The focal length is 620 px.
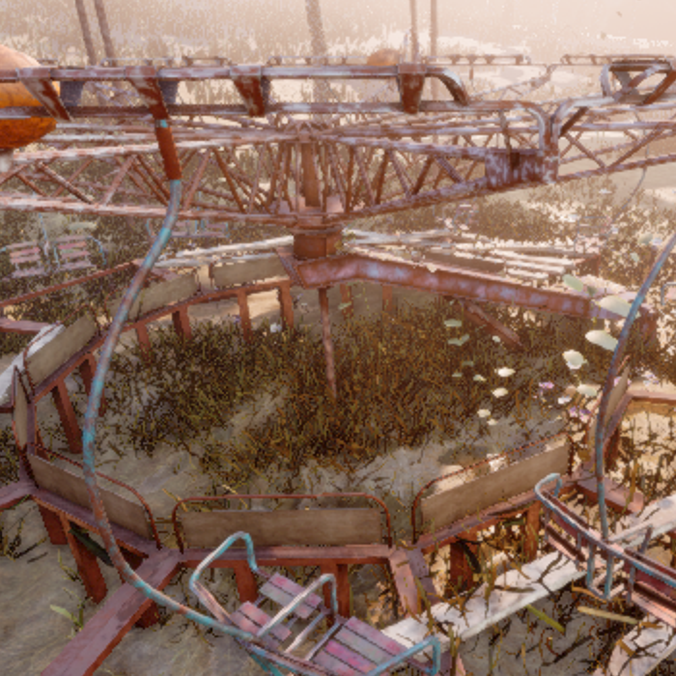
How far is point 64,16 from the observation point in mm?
39638

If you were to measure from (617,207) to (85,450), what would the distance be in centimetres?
1596

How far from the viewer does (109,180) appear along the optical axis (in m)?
18.4

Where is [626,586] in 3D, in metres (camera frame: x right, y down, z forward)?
(1.58, 1.36, 3.10)

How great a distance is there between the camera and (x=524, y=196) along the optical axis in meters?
16.9

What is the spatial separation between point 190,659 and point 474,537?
2.54 metres

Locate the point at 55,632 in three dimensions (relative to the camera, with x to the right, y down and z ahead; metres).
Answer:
(-2.49, 2.69, 6.03)

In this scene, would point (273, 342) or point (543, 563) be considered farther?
point (273, 342)

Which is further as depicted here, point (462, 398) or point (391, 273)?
point (462, 398)

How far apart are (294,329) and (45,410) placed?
3900 millimetres

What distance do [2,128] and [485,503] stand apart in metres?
3.91

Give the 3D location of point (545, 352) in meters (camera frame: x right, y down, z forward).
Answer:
(3.19, 0.23, 9.01)

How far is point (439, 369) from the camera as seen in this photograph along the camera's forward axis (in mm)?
8089

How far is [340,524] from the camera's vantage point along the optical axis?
463 centimetres

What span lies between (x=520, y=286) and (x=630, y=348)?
2.06 metres

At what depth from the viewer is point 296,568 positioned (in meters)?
6.09

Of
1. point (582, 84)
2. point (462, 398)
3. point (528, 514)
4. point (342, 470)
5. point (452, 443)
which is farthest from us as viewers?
point (582, 84)

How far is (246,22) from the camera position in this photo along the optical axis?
160 ft

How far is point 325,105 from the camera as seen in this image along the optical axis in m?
2.10

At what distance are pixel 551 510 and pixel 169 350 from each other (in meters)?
7.58

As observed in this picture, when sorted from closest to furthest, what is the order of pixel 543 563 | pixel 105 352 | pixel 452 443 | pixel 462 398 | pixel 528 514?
pixel 105 352, pixel 543 563, pixel 528 514, pixel 452 443, pixel 462 398

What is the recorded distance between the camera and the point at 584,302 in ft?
29.1

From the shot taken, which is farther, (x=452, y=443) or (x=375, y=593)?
(x=452, y=443)
